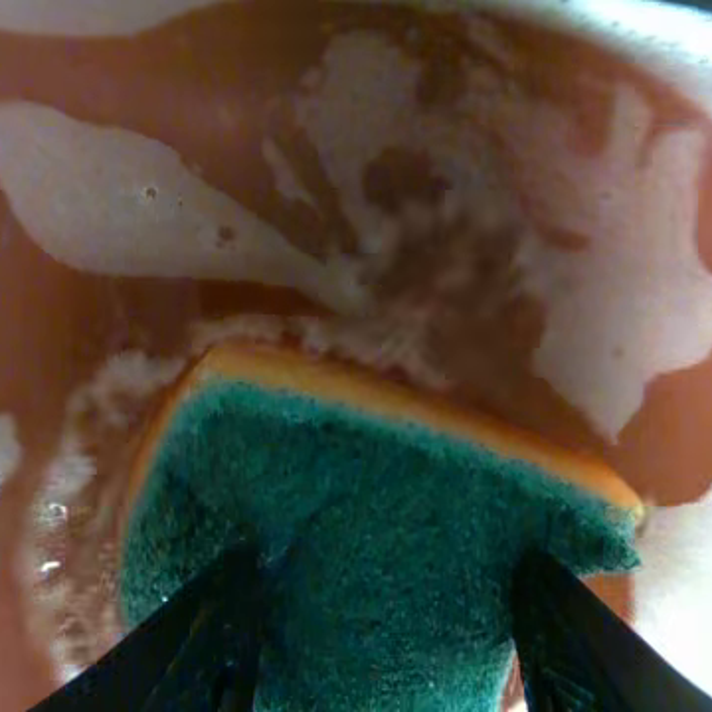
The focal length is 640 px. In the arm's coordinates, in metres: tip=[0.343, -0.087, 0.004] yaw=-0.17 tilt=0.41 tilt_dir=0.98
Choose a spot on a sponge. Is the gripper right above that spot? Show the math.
Sponge: at (392, 493)
Spot straight below the gripper: (379, 584)
Error right in the picture ≈ 0.001 m
Error up in the picture ≈ 0.015 m
Picture right, in the arm's axes = (cos(yaw), sin(yaw)) = (cos(-0.17), sin(-0.17)) = (0.986, -0.169)
Picture up, in the arm's axes = (-sin(yaw), cos(yaw)) = (0.169, 0.986)
Move = error right × picture right + error up × picture up = 0.001 × (0.986, -0.169) + 0.015 × (0.169, 0.986) = (0.004, 0.015) m
Goal = tip + move = (0.343, -0.087) + (0.004, 0.015) = (0.347, -0.072) m
Distance to move = √(0.004² + 0.015²) = 0.016 m
Lined up (within 0.02 m)? 0.016 < 0.02, so yes
